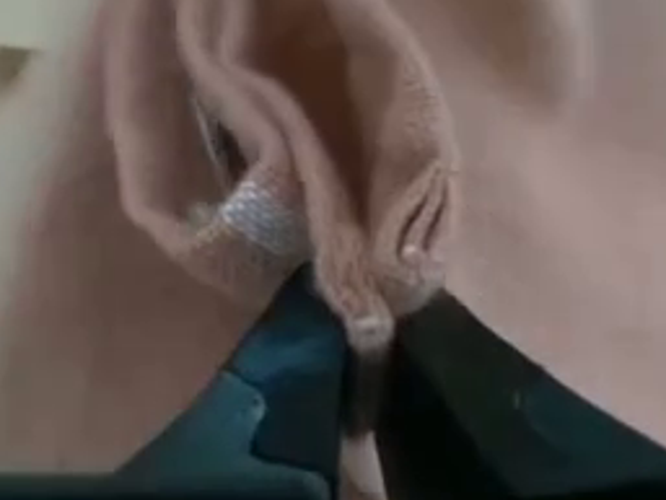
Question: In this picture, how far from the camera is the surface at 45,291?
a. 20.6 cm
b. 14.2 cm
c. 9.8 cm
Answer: b. 14.2 cm

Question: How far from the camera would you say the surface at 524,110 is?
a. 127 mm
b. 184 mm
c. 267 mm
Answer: b. 184 mm

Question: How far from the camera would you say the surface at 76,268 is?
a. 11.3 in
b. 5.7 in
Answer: b. 5.7 in

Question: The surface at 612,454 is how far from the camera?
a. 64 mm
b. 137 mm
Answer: a. 64 mm

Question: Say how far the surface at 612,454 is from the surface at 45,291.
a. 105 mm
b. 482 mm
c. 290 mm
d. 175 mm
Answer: a. 105 mm

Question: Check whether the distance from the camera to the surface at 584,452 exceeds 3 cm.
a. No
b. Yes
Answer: b. Yes

